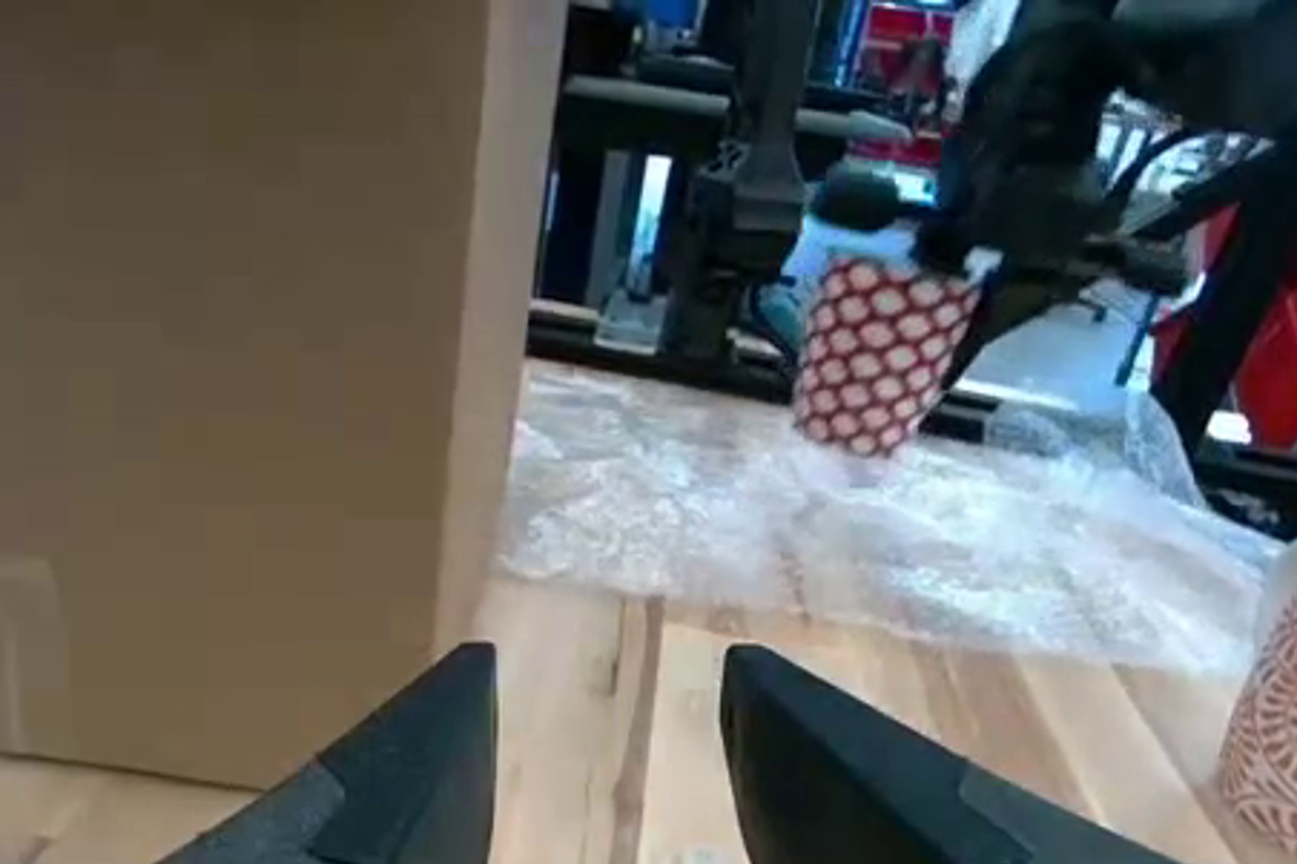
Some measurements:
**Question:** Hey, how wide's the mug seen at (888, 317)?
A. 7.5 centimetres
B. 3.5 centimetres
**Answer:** A. 7.5 centimetres

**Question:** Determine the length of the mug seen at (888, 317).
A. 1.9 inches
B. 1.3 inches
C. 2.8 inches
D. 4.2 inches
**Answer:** D. 4.2 inches

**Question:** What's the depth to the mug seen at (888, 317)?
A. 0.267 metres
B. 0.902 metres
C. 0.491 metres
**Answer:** C. 0.491 metres

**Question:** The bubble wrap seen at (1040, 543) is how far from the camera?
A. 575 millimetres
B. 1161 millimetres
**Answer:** A. 575 millimetres

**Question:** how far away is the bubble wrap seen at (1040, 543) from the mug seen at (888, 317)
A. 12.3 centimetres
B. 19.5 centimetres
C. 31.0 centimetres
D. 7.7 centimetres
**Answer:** B. 19.5 centimetres

